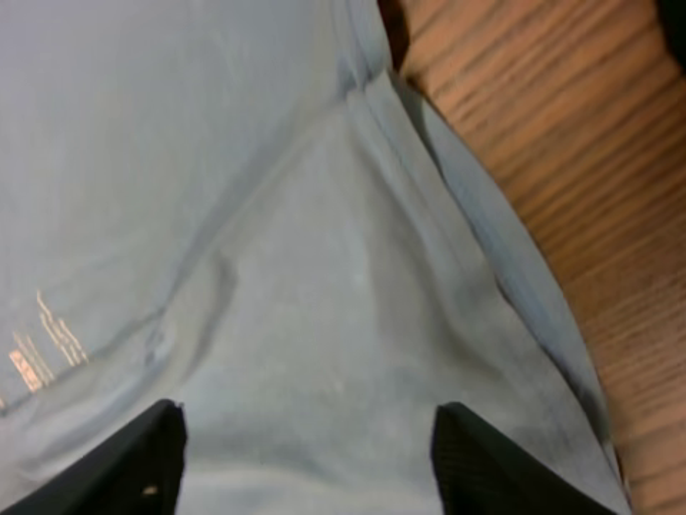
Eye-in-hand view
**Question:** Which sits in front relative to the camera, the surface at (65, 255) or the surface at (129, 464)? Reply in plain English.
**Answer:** the surface at (129, 464)

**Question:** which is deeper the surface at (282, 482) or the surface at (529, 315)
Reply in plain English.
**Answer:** That would be the surface at (282, 482).

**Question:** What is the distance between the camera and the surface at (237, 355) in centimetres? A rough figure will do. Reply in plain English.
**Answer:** The camera is 22 cm from the surface at (237, 355).

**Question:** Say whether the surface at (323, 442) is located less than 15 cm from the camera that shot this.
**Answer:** No.

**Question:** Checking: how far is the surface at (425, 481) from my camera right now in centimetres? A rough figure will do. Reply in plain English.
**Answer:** That's 20 cm.

